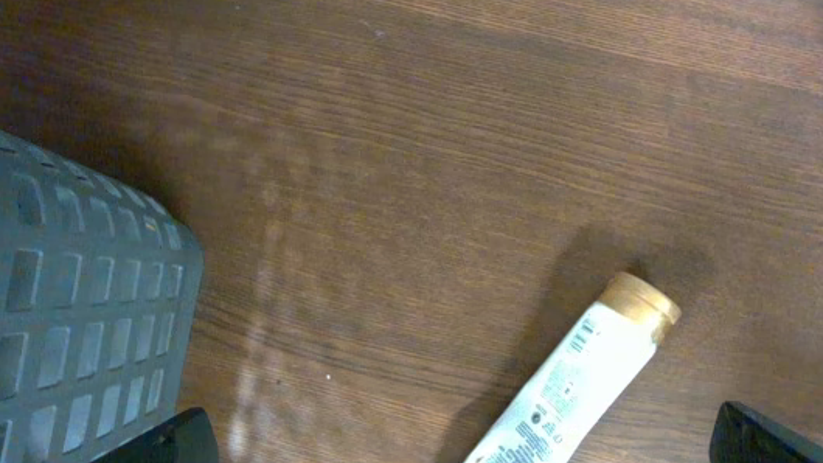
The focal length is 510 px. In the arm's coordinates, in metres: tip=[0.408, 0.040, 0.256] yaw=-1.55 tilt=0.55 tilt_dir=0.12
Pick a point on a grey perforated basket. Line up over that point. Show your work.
Grey perforated basket: at (84, 258)
Going straight down, the gripper lands at: (487, 340)
Error right in the picture ≈ -0.187 m
Error up in the picture ≈ 0.046 m
Picture right, in the arm's axes = (cos(yaw), sin(yaw)) = (cos(-1.55), sin(-1.55)) = (0.021, -1.000)
Picture up, in the arm's axes = (-sin(yaw), cos(yaw)) = (1.000, 0.021)
Move = error right × picture right + error up × picture up = -0.187 × (0.021, -1.000) + 0.046 × (1.000, 0.021) = (0.042, 0.188) m
Target = tip + move = (0.408, 0.040) + (0.042, 0.188) = (0.450, 0.228) m
Distance to move = √(0.042² + 0.188²) = 0.193 m
Lined up to begin with (within 0.02 m)? 0.193 ≥ 0.02, so no
